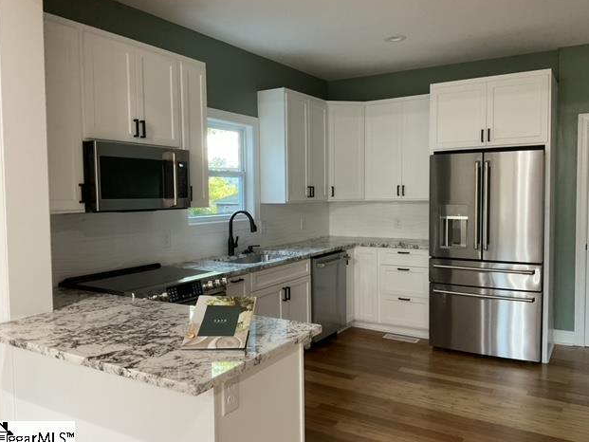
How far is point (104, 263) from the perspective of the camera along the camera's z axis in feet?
10.3

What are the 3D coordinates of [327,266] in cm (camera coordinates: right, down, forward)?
(30, 41, 452)

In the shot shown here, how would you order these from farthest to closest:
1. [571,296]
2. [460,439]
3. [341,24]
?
1. [571,296]
2. [341,24]
3. [460,439]

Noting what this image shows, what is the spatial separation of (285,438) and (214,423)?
1.45 ft

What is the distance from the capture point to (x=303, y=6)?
3.38 metres

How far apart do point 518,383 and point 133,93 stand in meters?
3.34

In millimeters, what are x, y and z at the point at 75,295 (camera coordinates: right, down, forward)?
(-1158, 394, 2595)

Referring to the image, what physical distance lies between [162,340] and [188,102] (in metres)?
1.92

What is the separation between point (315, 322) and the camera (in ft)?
14.4

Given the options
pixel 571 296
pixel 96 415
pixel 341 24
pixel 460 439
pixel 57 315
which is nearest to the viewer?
pixel 96 415

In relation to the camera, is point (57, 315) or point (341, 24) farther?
point (341, 24)

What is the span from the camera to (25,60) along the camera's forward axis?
2048 millimetres

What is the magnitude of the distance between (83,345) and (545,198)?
143 inches

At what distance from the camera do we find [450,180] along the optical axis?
4252 mm

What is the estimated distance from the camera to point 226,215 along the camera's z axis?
424 cm

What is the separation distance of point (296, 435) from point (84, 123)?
6.15ft

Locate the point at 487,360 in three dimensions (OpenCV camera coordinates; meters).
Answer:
(1.64, 1.18, 4.17)

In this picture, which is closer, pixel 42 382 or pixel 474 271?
pixel 42 382

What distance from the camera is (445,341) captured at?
4370 millimetres

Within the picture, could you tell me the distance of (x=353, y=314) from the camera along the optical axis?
16.6 feet

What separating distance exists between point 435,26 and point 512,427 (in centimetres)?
289

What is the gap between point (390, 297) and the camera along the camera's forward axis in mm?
4868
